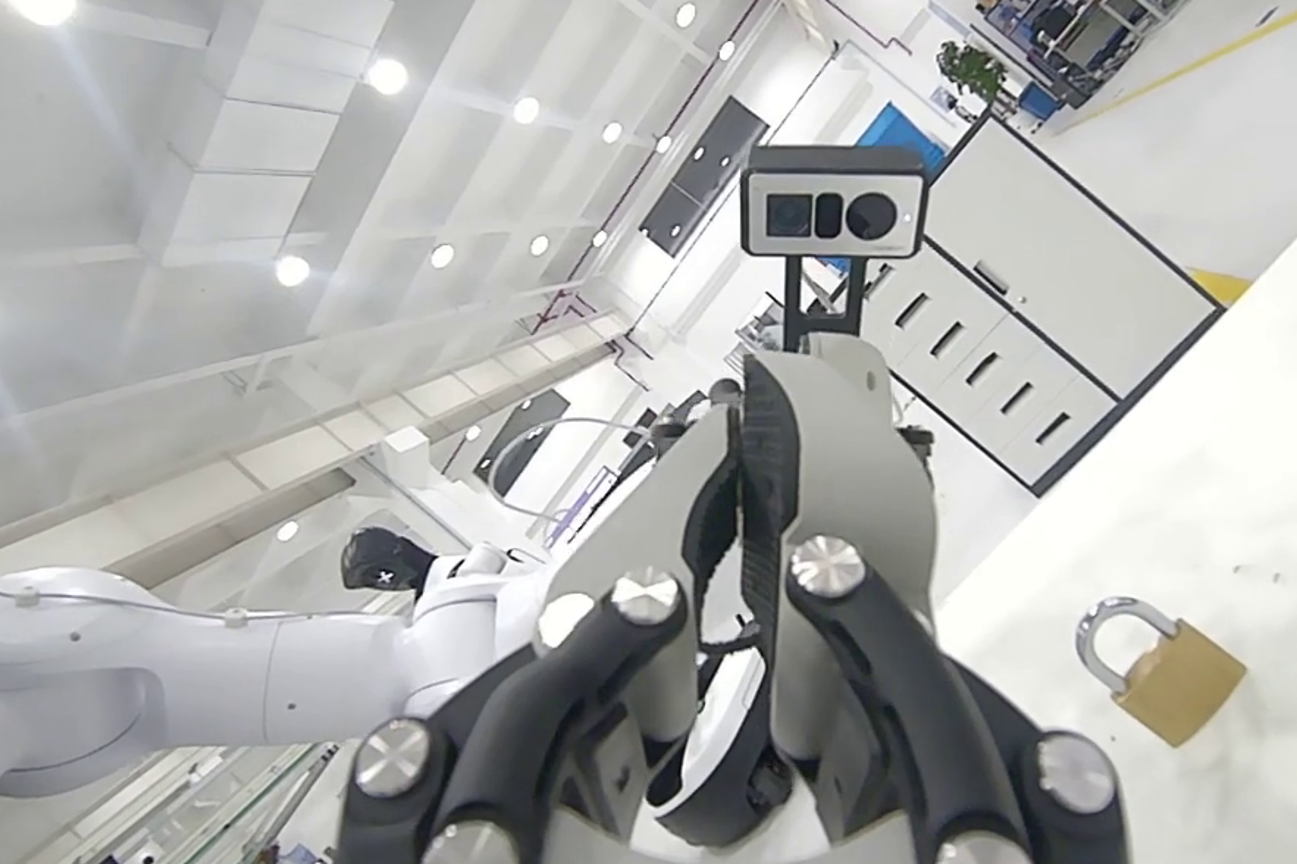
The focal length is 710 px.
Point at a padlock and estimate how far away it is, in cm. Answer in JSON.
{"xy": [1159, 672], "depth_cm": 28.1}
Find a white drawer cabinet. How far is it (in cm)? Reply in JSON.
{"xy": [1046, 304], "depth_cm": 198.5}
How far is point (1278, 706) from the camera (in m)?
0.25
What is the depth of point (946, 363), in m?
2.08
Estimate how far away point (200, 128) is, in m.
3.36
